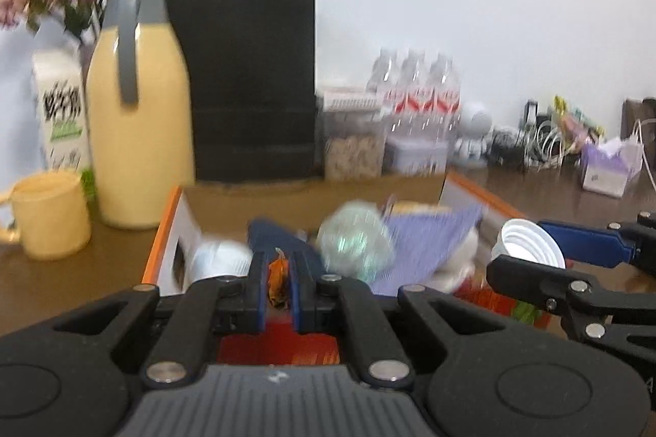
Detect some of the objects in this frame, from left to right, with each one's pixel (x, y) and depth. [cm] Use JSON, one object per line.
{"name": "white milk carton", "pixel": [58, 90], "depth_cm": 48.0}
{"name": "cardboard box", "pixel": [192, 213], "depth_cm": 41.7}
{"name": "plastic water bottle", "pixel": [383, 80], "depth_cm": 69.8}
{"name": "plastic water bottle", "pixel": [412, 69], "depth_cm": 70.1}
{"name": "purple cloth", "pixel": [423, 242], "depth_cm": 25.8}
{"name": "plastic water bottle", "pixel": [446, 81], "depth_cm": 69.9}

